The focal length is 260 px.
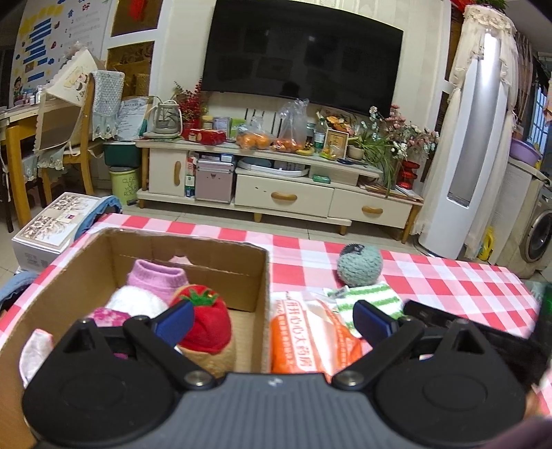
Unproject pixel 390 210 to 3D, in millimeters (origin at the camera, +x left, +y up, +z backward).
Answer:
(-660, 184, -1367)

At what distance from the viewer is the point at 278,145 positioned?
1.219m

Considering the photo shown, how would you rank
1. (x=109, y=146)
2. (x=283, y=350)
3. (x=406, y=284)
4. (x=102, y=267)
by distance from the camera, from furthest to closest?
(x=109, y=146) > (x=406, y=284) > (x=102, y=267) > (x=283, y=350)

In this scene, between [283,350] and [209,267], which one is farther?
[209,267]

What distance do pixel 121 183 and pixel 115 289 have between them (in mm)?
1307

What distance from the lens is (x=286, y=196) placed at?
4.315ft

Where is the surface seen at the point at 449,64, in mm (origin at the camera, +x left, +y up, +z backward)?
(-1159, 1187, -1098)

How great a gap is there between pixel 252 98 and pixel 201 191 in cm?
62.1

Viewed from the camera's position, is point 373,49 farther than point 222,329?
Yes

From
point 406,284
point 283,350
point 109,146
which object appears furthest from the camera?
point 109,146

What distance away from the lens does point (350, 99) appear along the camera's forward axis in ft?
4.194

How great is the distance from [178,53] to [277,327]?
64.84 inches

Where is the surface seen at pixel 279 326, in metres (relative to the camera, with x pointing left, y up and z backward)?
(-0.005, -0.076, -0.226)

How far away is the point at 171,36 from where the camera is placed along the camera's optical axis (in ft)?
3.620

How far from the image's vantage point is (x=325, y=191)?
1.312 meters

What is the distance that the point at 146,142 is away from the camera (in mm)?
1184

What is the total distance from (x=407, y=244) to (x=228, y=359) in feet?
5.011

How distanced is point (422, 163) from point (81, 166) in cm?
207.1

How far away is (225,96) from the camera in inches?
51.87

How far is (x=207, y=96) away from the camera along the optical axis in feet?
4.307

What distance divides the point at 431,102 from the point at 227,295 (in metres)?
1.765

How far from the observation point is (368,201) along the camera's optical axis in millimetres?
1341

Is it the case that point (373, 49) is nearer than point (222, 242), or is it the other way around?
point (222, 242)
